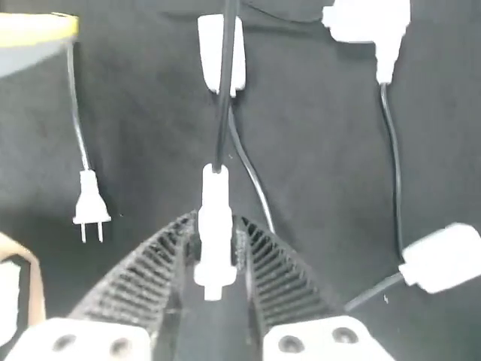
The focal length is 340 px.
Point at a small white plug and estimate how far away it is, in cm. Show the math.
Location: (91, 208)
Edges: (76, 211), (103, 202)
Span in pixels = sqrt((103 - 76)^2 + (211 - 202)^2) = 28 px
True span: about 2.1 cm
Depth = focal length * true span / span in pixels = 340 * 2.1 / 28 = 25.5 cm
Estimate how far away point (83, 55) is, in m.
0.272
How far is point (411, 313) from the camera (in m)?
0.249
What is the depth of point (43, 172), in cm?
26.6
